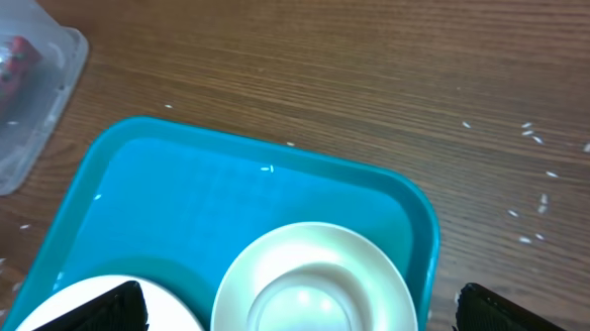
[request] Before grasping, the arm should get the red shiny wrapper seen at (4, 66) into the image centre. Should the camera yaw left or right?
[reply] Left.
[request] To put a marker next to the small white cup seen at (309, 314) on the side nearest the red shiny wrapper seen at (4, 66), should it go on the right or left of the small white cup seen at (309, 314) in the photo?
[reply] Left.
